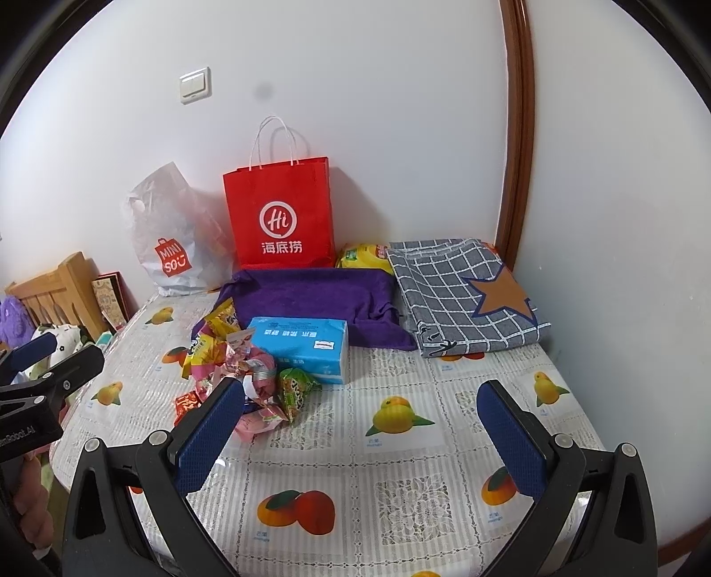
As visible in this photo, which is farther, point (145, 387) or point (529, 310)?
point (529, 310)

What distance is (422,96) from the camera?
0.49 m

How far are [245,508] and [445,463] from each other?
23.2 cm

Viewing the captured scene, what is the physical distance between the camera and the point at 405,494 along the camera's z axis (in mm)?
239

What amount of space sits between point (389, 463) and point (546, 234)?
1.940ft

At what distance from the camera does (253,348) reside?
1.091 feet

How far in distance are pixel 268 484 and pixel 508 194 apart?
0.78m

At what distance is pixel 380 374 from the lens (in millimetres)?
393

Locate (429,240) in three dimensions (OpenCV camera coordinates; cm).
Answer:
(17.2, -15.3, 65.4)

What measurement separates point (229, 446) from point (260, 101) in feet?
2.24

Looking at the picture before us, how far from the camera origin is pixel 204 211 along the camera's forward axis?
0.55 meters

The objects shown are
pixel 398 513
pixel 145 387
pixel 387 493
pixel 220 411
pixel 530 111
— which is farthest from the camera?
pixel 530 111

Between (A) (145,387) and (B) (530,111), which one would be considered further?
(B) (530,111)

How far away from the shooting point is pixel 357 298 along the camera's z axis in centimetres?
55.0

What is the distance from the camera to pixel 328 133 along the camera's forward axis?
0.55 metres

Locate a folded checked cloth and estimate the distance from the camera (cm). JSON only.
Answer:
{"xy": [462, 292], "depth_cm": 53.3}

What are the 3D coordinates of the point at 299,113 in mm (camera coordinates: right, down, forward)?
(-141, -435, 510)

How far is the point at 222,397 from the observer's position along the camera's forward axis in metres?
0.09
